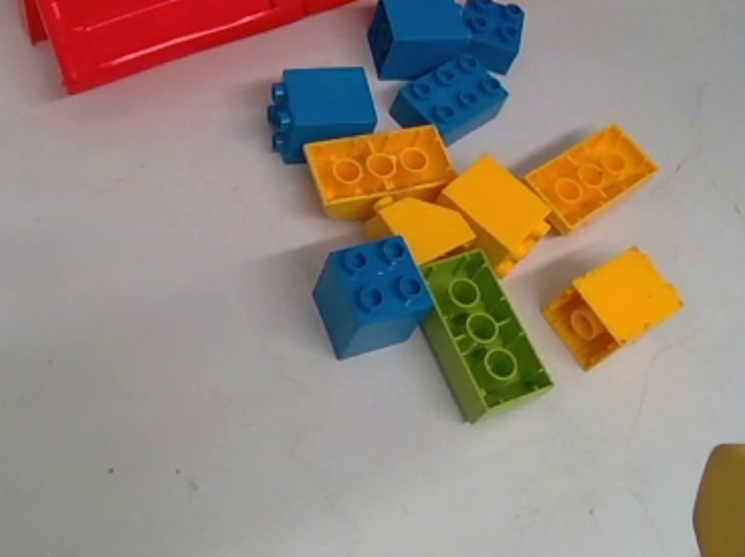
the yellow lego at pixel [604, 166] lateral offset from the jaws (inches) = right: 6
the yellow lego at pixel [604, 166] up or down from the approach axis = down
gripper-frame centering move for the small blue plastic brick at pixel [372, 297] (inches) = right: 1 / down: 4
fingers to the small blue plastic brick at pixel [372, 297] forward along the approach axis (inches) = 7
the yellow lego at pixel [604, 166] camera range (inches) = 14
